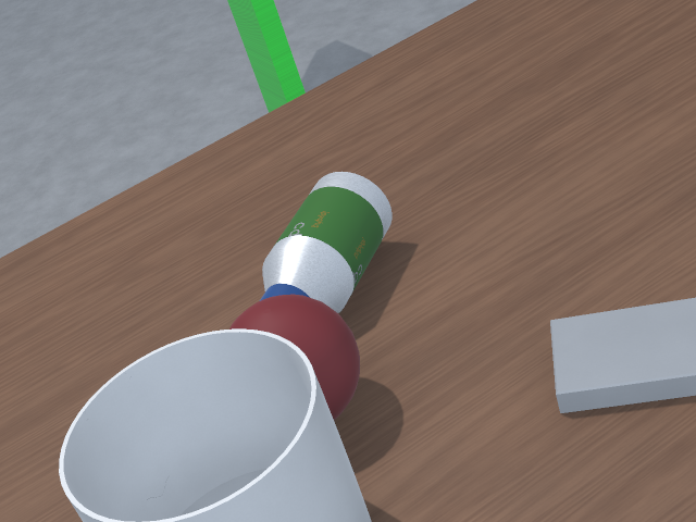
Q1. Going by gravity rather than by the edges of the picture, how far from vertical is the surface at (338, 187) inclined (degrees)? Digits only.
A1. 78

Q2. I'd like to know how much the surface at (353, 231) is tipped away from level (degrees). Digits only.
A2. 60

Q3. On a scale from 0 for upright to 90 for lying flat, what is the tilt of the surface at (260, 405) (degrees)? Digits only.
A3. 1

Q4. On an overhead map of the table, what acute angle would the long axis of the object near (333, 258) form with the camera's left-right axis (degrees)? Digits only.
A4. 68

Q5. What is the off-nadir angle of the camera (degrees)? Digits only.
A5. 57

